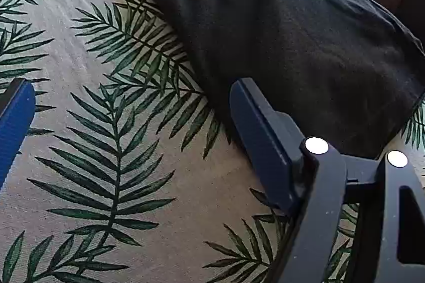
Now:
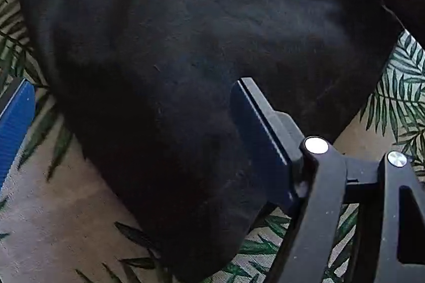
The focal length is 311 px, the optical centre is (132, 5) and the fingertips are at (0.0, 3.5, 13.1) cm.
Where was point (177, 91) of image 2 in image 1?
[296, 97]
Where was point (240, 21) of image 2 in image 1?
[328, 55]
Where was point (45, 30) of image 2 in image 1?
[199, 50]
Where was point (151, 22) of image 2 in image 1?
[276, 50]
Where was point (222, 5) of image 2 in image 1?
[316, 42]
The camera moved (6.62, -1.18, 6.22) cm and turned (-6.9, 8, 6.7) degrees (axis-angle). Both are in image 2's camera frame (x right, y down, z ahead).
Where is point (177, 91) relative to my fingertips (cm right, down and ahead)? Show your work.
In image 1: (296, 97)
Lens distortion: too large to triangulate
Depth ≈ 13.7 cm
Right of the camera ≈ 2.0 cm
Down from the camera ≈ 4.0 cm
From the fingertips = (right, down, depth) - fingertips = (2.0, 4.0, 13.7) - (0.0, 3.5, 13.1) = (2.0, 0.5, 0.6) cm
Between the fingers? maybe
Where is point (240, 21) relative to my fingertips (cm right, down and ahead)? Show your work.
In image 1: (328, 55)
Lens distortion: too large to triangulate
Depth ≈ 17.5 cm
Right of the camera ≈ 6.3 cm
Down from the camera ≈ 0.9 cm
From the fingertips = (right, down, depth) - fingertips = (6.3, 0.9, 17.5) - (0.0, 3.5, 13.1) = (6.3, -2.6, 4.4) cm
Between the fingers? no
